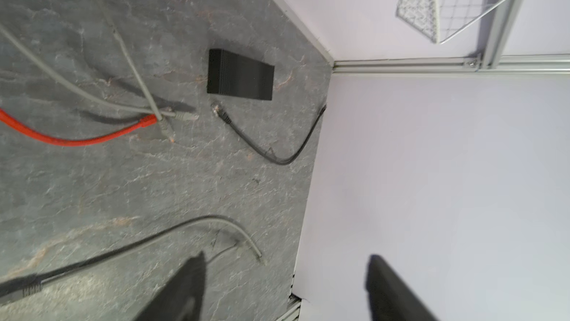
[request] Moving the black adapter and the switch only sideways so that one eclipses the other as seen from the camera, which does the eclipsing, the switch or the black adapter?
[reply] The black adapter.
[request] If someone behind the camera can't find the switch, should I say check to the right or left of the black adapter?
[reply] Right.
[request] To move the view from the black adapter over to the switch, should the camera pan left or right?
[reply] Right.
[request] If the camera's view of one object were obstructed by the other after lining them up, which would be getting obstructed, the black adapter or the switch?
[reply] The switch.
